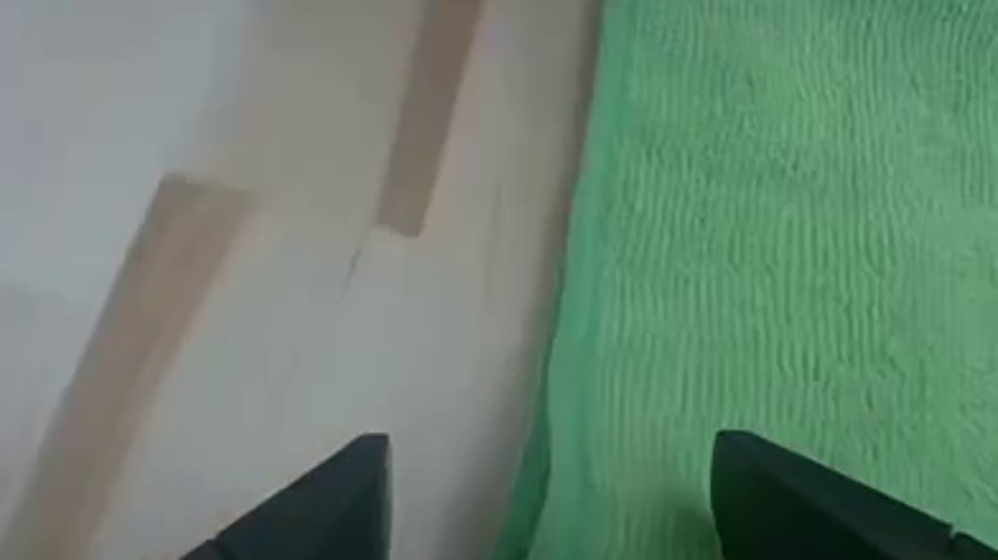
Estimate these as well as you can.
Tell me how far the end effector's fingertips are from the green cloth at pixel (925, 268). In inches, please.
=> 3 inches
